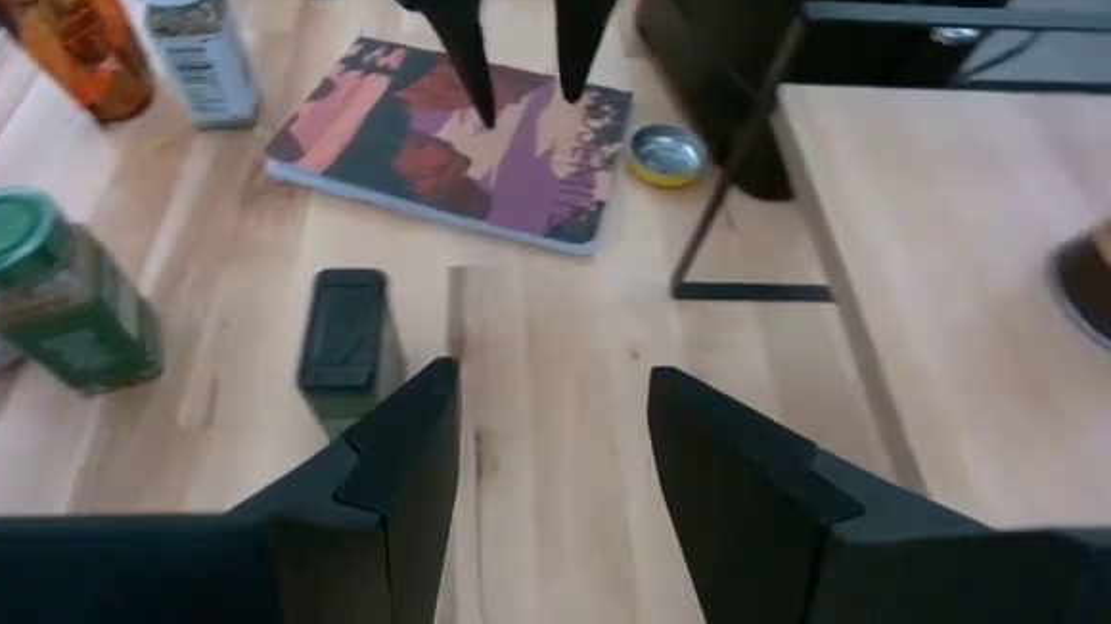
[INFO] width across the small yellow-rimmed tin at pixel x=669, y=154: 2.1 inches.
[INFO] depth to the small yellow-rimmed tin at pixel x=669, y=154: 16.6 inches.
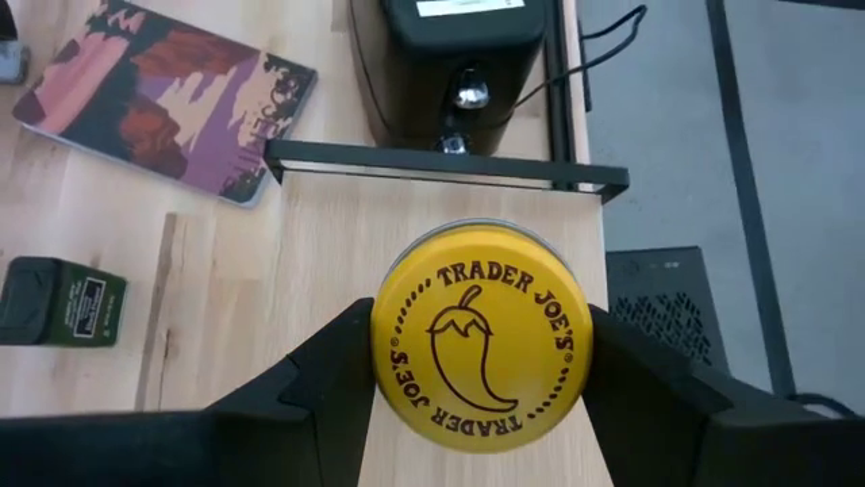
[INFO] width across the yellow lid at pixel x=479, y=332: 1.8 inches.
[INFO] depth to the yellow lid at pixel x=479, y=332: 3.4 inches.
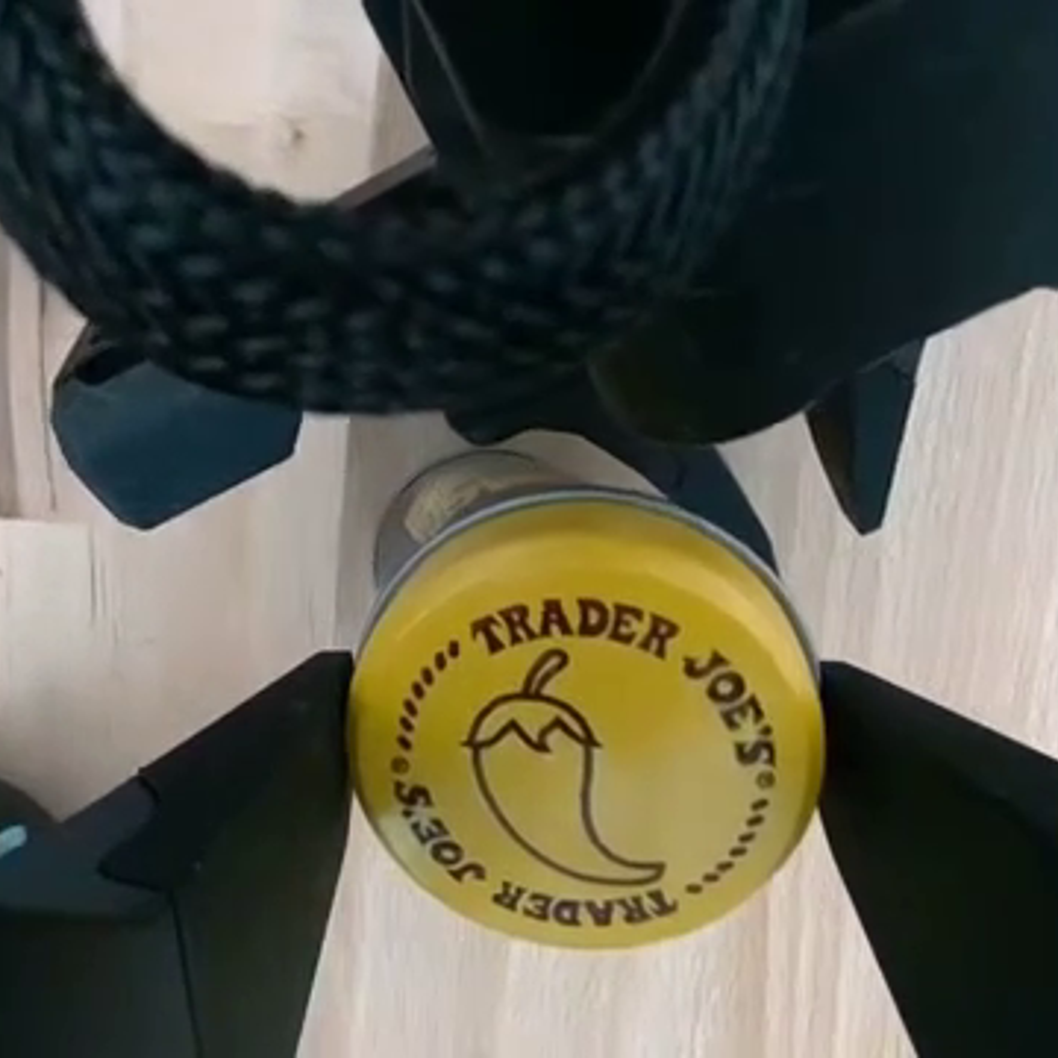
[INFO] width across the yellow-lidded jar at pixel x=586, y=739: 1.9 inches.
[INFO] depth to the yellow-lidded jar at pixel x=586, y=739: 3.7 inches.
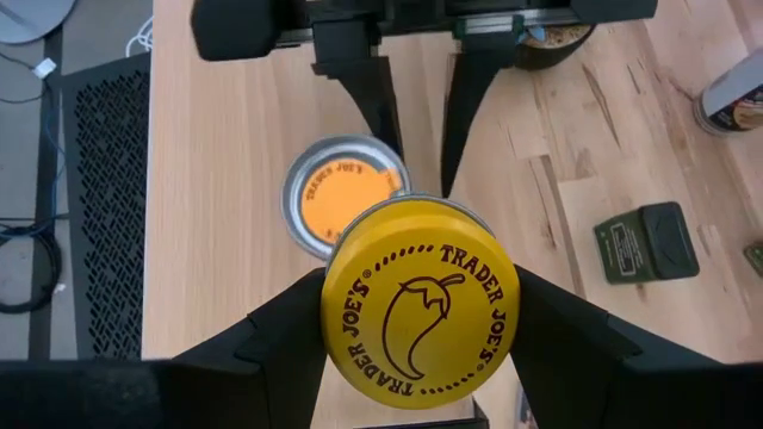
[INFO] width across the yellow-topped jar at pixel x=420, y=316: 1.8 inches.
[INFO] depth to the yellow-topped jar at pixel x=420, y=316: 3.4 inches.
